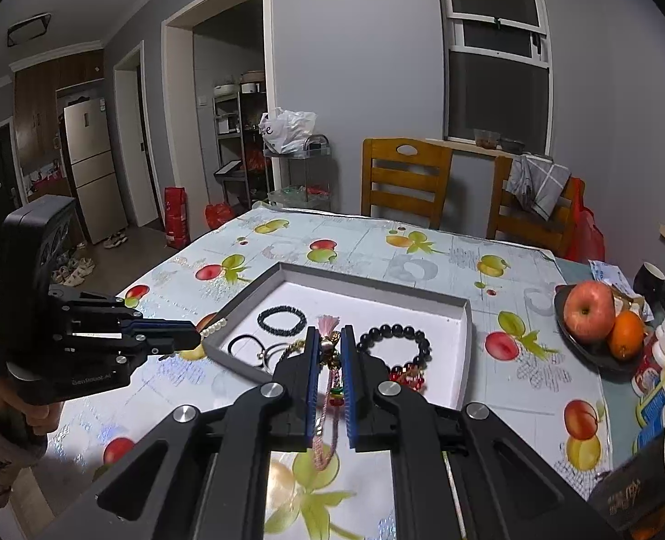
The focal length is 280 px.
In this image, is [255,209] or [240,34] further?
[240,34]

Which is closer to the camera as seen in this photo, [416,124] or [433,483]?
[433,483]

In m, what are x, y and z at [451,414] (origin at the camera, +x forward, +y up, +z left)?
(0.069, -0.042, -0.035)

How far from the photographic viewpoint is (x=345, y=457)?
21.4cm

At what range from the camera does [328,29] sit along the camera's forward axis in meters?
1.032

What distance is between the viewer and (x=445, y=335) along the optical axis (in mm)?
339

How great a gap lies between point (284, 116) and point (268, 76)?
430 mm

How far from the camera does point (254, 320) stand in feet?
1.232

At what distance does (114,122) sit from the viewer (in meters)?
2.174

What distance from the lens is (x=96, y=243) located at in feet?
8.238

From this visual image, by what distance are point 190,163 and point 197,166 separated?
0.094 m

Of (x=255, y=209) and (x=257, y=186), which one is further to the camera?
(x=257, y=186)

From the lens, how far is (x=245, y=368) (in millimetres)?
277

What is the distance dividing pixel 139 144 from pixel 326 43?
272.8 centimetres

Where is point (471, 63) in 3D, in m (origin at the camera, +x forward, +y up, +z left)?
(0.940, 0.970, -0.663)

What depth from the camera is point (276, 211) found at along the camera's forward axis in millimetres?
745

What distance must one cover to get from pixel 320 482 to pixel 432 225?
1154 mm
